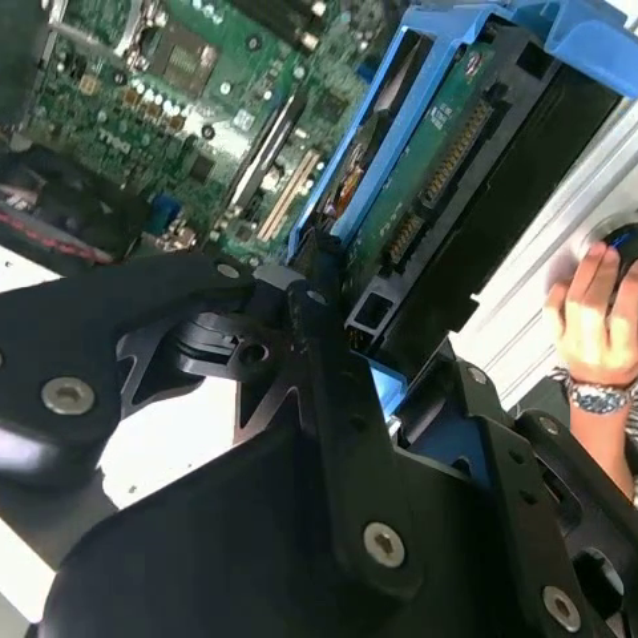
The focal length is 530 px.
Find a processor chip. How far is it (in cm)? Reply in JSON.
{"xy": [184, 60], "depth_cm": 38.8}
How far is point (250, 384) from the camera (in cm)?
10.9
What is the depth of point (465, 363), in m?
0.128
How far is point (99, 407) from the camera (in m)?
0.067
